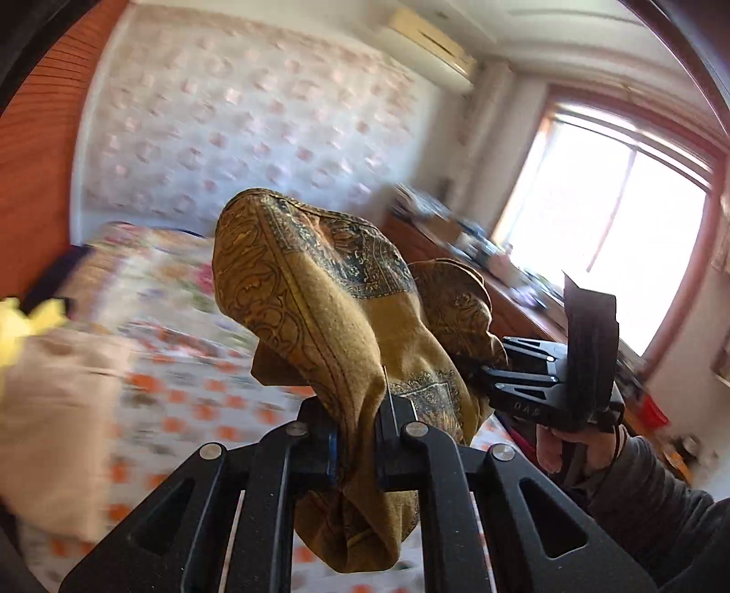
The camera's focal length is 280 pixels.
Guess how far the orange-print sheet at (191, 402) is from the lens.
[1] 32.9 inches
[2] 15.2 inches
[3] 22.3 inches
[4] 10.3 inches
[4] 10.3 inches
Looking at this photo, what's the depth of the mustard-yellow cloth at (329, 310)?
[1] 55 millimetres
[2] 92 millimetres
[2] 92 millimetres
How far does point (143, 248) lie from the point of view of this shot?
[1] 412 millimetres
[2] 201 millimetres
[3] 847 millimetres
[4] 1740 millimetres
[3] 847 millimetres
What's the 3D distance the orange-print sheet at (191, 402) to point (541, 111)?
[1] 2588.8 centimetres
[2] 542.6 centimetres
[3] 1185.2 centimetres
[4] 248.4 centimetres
[4] 248.4 centimetres
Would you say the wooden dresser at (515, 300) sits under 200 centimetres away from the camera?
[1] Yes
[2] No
[1] Yes
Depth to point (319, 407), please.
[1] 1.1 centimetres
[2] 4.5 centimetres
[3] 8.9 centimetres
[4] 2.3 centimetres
[3] 8.9 centimetres
